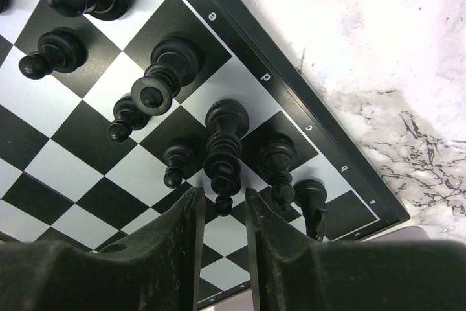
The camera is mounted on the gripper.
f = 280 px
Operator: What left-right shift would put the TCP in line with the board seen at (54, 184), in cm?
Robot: left: 9.6 centimeters
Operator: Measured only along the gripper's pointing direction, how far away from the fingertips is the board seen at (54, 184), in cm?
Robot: about 0.8 centimeters
